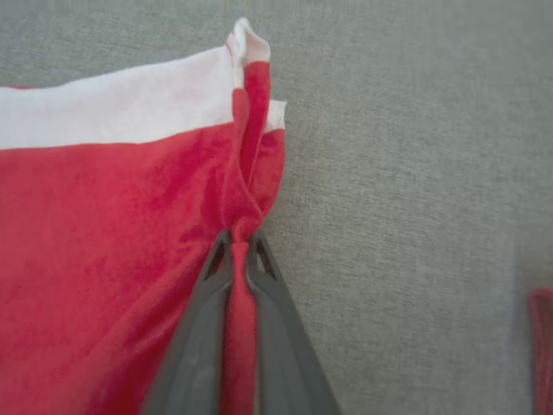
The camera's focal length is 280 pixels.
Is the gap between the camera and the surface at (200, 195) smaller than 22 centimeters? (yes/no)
Yes.

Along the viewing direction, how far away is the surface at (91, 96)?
12.1 centimeters or so.

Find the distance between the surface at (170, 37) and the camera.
Estimated at 14.2 centimeters.

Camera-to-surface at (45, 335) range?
It's 8.7 centimeters away.

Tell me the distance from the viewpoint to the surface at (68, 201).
Somewhere near 10.3 centimeters.

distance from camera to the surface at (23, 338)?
It's about 8.6 centimeters away.

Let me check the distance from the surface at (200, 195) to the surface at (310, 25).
I get 11.3 centimeters.

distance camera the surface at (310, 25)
15.5 centimeters.

